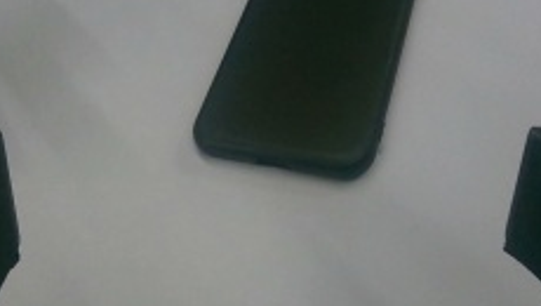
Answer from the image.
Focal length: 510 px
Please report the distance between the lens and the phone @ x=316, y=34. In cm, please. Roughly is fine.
23
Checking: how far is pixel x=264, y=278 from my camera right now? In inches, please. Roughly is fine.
7
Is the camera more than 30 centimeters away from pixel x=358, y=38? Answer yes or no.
no
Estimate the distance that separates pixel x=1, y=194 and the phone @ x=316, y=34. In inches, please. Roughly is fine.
7
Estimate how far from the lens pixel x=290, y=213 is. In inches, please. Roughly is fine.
8
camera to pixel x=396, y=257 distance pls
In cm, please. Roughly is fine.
18
